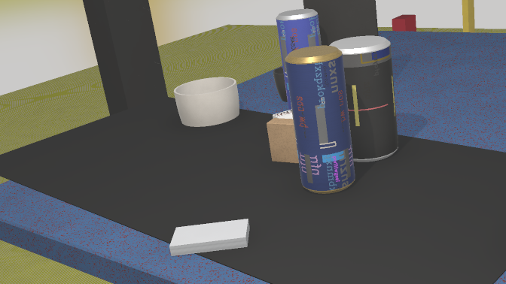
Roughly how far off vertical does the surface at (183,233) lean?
approximately 90 degrees
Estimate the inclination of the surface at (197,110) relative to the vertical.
approximately 2 degrees
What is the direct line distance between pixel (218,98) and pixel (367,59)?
approximately 28 cm
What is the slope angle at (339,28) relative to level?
approximately 90 degrees
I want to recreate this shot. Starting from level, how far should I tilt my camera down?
approximately 20 degrees
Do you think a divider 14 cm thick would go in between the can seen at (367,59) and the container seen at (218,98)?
yes
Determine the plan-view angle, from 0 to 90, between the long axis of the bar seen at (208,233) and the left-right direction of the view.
approximately 3 degrees
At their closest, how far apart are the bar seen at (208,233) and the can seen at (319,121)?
approximately 8 cm
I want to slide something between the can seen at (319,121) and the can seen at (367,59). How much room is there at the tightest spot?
approximately 3 cm
